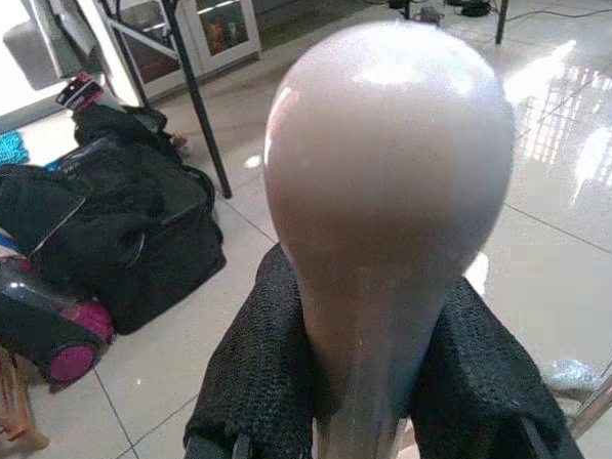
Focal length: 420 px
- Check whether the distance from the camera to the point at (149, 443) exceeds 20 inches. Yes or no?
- Yes
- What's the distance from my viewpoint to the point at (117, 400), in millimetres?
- 905 millimetres
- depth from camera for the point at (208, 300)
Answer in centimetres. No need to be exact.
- 106 centimetres
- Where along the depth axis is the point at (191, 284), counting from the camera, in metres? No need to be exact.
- 1.06 metres
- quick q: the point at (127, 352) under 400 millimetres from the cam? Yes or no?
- No
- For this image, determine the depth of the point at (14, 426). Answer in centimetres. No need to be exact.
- 80 centimetres
